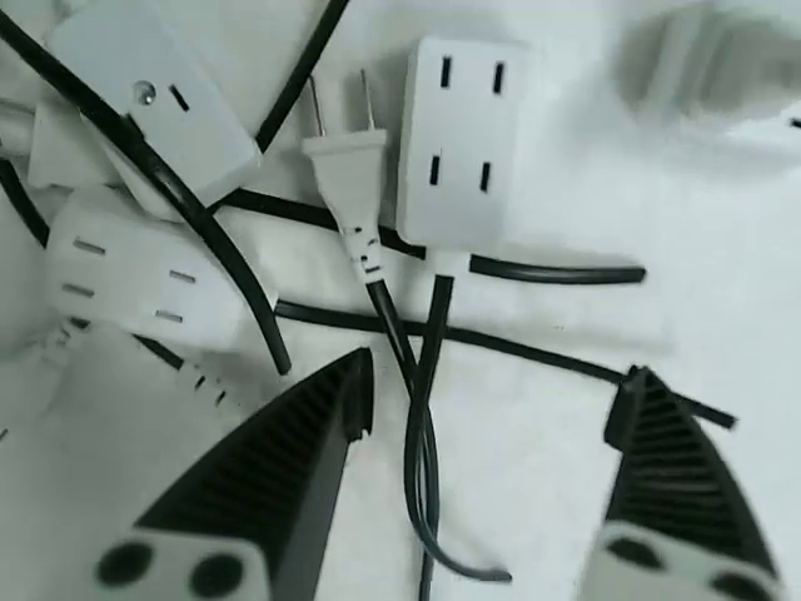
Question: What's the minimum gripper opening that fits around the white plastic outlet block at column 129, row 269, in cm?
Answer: Around 3 cm, I'd say.

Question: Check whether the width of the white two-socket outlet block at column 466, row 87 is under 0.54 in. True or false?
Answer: false

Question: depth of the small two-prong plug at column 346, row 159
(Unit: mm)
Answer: Close to 139 mm.

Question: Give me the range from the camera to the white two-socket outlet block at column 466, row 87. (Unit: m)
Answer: 0.13 m from the camera.

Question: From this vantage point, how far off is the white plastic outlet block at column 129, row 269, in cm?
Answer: Estimated at 14 cm.

